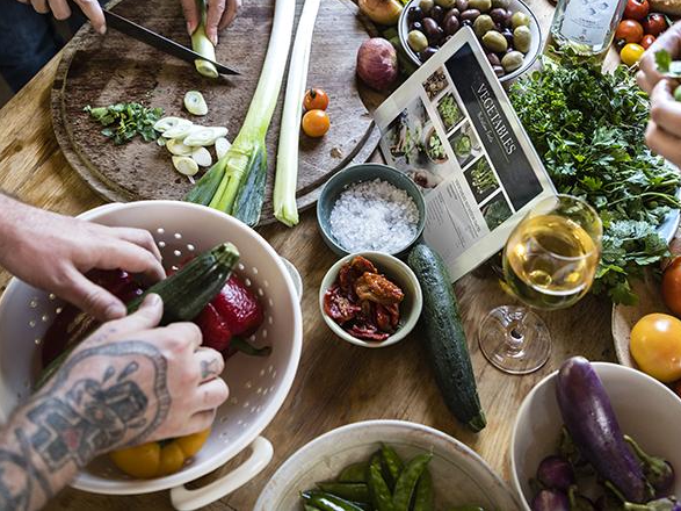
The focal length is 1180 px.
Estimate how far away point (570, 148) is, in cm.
122.4
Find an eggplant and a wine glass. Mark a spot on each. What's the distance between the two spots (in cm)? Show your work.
Eggplant: pixel (598, 429), depth ≈ 102.0 cm
Wine glass: pixel (542, 280), depth ≈ 106.8 cm
Gap in the image plane ≈ 12.9 cm
Depth gap = 106.8 - 102.0 = 4.8 cm
Total distance = √(gap in the image plane² + depth gap²) = √(12.9² + 4.8²) = 13.8 cm
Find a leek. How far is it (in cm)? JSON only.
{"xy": [294, 105], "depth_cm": 134.6}
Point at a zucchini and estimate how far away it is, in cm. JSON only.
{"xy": [176, 293], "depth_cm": 102.0}
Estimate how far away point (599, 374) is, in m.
1.048
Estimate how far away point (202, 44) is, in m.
1.398
